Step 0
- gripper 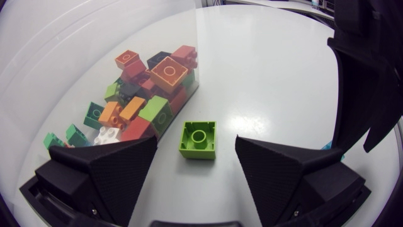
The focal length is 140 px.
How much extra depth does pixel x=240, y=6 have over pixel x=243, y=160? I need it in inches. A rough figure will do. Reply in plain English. Pixel x=240, y=6 is farther by 22 inches.
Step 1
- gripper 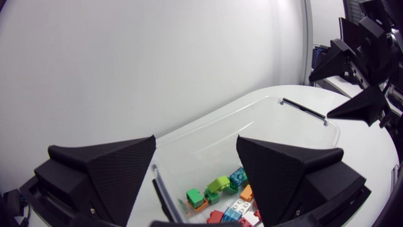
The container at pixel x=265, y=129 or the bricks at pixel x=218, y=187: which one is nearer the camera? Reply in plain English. It's the bricks.
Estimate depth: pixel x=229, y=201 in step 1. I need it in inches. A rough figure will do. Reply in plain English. I'd say 10 inches.
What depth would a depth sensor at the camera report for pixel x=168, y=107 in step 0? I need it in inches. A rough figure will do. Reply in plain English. 6 inches from the camera.
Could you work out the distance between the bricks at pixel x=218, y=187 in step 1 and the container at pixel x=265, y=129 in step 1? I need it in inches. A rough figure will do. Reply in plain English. Around 7 inches, point to point.
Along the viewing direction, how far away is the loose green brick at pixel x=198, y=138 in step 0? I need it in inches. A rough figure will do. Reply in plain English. I'd say 5 inches.
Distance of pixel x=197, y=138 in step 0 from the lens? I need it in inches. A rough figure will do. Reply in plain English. Estimated at 5 inches.
